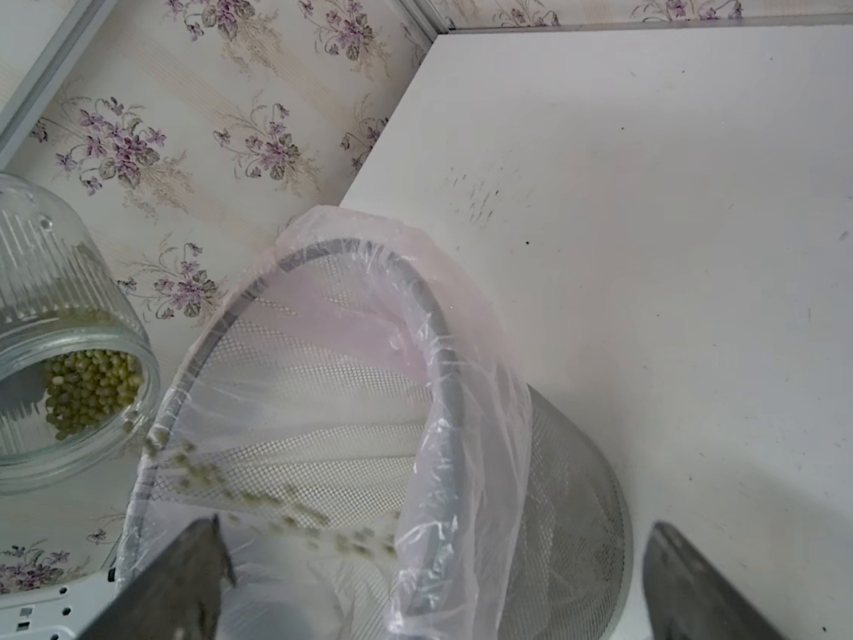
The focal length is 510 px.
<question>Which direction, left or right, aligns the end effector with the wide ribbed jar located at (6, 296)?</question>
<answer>Left, I think.</answer>
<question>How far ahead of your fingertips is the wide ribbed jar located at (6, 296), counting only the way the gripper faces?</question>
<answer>Close to 0.113 meters.</answer>
